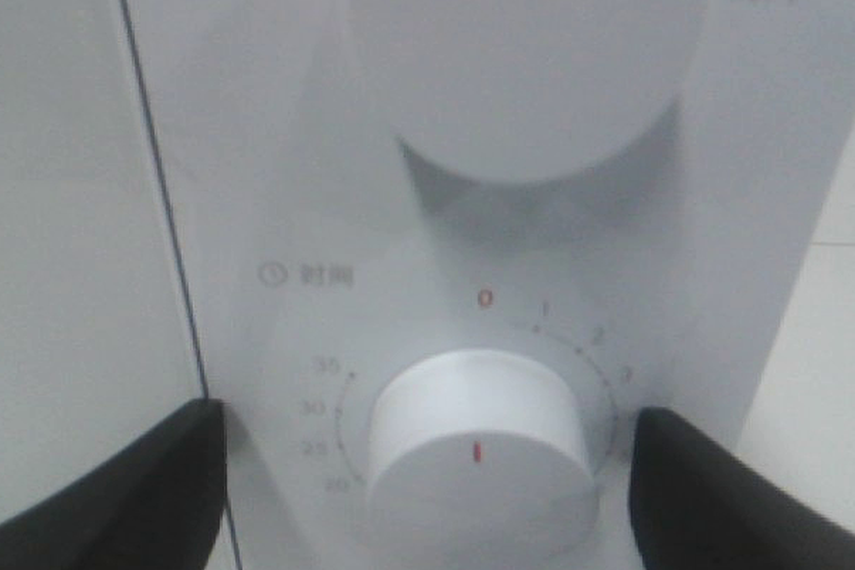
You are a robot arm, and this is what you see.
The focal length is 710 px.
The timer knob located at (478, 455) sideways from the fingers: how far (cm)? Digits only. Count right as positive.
+0.6
